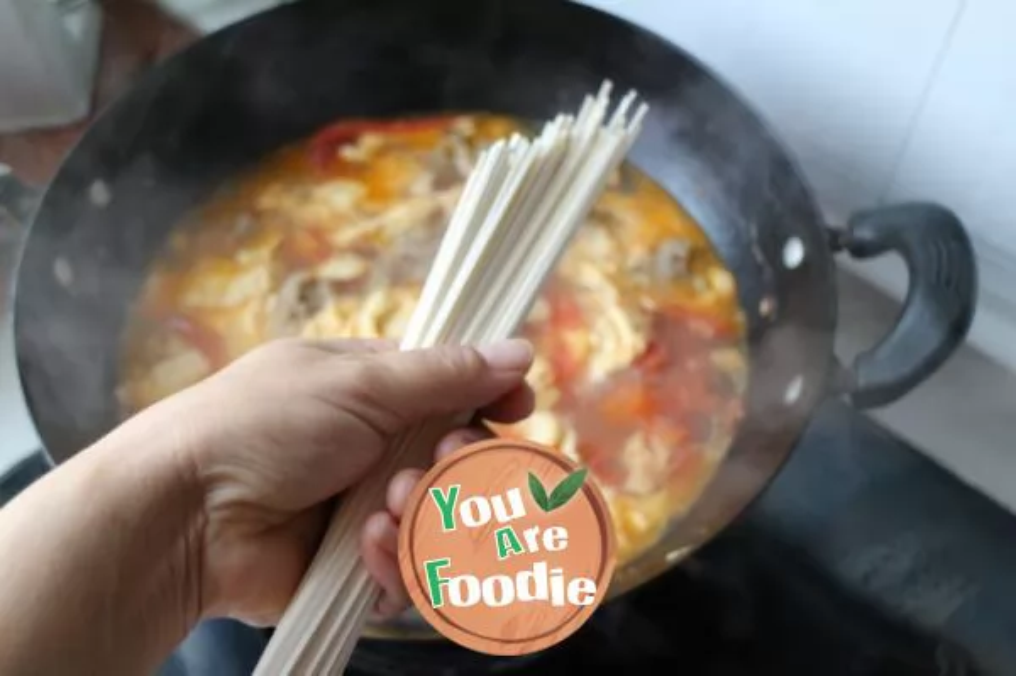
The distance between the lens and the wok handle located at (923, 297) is 64.3 cm.
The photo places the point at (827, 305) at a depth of 66.4 cm.
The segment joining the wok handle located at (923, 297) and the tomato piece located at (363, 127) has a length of 26.9 cm.
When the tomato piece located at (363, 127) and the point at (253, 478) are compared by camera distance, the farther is the tomato piece located at (363, 127).
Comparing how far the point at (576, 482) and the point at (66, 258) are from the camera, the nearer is the point at (576, 482).
